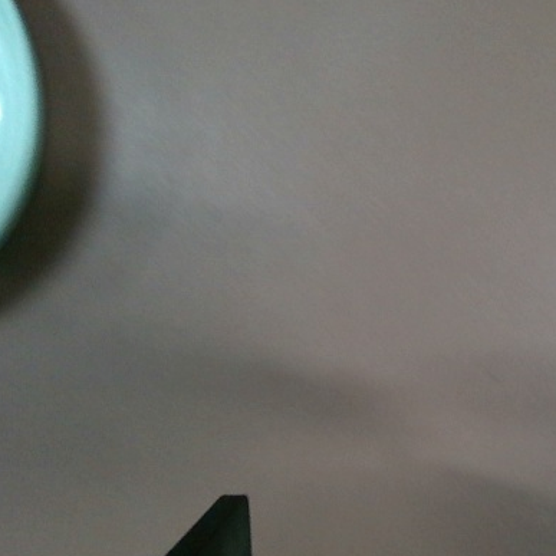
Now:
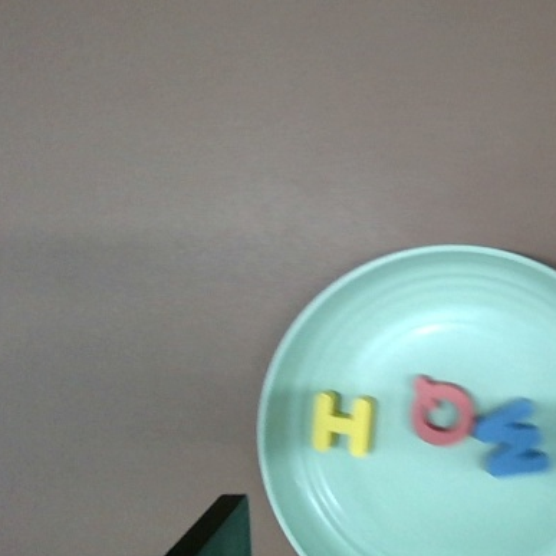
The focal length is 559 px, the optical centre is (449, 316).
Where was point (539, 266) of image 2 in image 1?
out of view
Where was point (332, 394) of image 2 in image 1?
out of view
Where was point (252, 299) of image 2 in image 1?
out of view
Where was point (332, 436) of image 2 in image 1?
out of view
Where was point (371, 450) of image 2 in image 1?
out of view
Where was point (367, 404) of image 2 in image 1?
out of view
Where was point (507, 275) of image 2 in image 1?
out of view
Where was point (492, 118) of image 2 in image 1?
out of view
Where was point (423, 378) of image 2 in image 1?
out of view
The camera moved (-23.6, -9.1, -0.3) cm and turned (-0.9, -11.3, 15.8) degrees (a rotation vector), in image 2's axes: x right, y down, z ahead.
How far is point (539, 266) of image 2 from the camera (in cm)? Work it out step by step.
Same point in image 1: out of view, so can't triangulate
Depth by eye: about 25.7 cm
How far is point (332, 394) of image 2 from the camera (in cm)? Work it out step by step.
Same point in image 1: out of view, so can't triangulate
Depth by eye: about 29.4 cm
